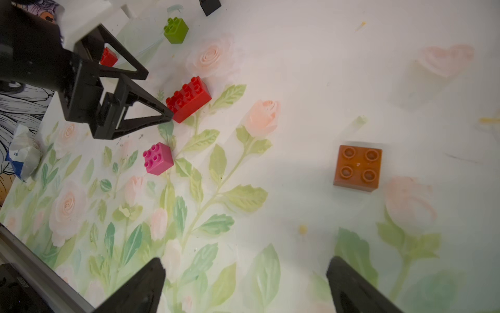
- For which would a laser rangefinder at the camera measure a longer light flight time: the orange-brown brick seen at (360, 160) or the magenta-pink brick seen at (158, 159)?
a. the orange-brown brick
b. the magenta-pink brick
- b
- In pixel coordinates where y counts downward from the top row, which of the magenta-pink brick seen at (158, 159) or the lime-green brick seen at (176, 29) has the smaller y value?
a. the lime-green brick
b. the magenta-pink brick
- a
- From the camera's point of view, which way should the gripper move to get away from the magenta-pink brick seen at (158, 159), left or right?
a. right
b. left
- a
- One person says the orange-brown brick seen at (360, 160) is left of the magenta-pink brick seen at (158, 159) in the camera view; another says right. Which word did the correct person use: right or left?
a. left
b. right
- b
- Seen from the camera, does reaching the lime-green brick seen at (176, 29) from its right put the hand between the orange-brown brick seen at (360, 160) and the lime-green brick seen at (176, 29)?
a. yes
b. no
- a
